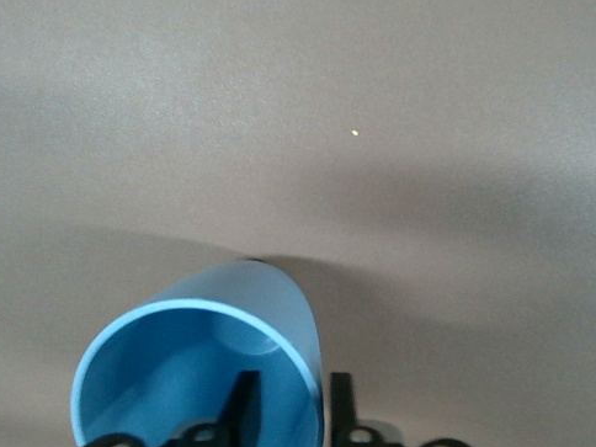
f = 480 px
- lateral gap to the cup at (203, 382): 4.5 centimetres left.
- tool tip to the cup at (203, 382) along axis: 5.3 centimetres.
